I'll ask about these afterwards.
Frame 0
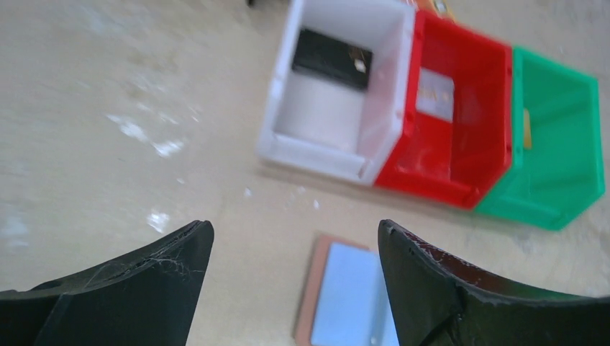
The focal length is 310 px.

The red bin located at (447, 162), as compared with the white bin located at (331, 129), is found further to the right in the image.
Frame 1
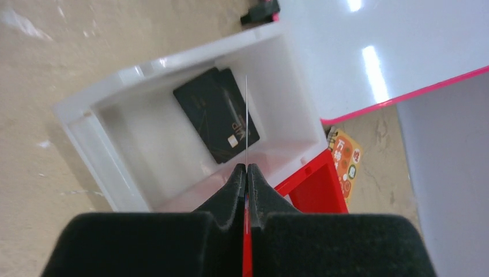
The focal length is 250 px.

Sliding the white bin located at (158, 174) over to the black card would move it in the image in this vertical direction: up.
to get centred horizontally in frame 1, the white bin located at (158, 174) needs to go right.
